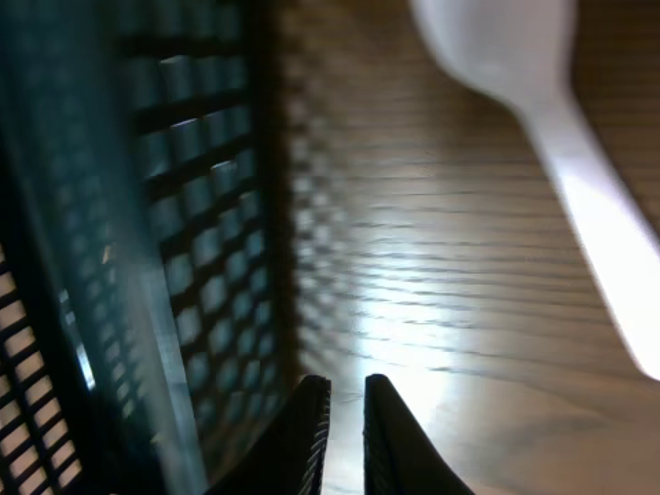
The distance between the lens and the surface at (491, 116) is 5.1 inches.
The distance between the lens and the surface at (118, 337) is 7.6 inches.
The distance between the lens and the surface at (420, 388) is 6.8 inches.
The distance between the lens and the surface at (458, 206) is 5.6 inches.
The distance between the lens and the surface at (134, 410) is 8.2 inches.
